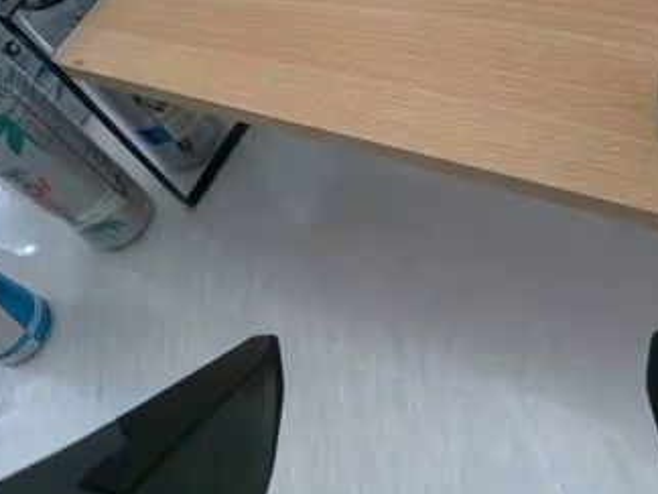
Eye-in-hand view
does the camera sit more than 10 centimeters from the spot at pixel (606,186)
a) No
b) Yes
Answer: b) Yes
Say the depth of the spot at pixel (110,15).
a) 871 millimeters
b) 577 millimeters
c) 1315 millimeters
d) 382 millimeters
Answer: d) 382 millimeters
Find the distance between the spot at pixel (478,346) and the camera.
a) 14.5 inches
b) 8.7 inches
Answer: a) 14.5 inches
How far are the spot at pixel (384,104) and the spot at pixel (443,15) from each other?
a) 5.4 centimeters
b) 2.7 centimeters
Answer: a) 5.4 centimeters
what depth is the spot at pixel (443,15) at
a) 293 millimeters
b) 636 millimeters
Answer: a) 293 millimeters
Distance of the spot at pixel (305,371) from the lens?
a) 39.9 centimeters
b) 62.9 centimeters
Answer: a) 39.9 centimeters
